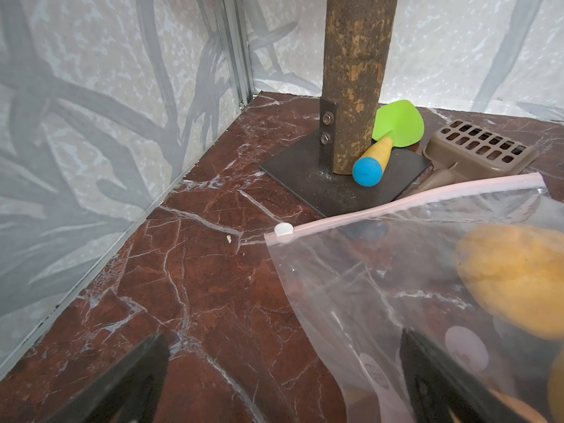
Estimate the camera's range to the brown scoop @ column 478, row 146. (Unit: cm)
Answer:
I'd estimate 24.7cm.
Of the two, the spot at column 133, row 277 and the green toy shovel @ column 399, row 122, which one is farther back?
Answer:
The green toy shovel @ column 399, row 122, by depth.
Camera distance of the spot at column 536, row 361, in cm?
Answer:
The camera is 14.2cm from the spot at column 536, row 361.
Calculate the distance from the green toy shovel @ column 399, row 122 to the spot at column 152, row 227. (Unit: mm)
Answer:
Estimated: 322mm.
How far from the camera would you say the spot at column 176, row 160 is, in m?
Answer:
Close to 0.361m.
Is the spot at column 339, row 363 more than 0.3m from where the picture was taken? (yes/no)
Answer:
no
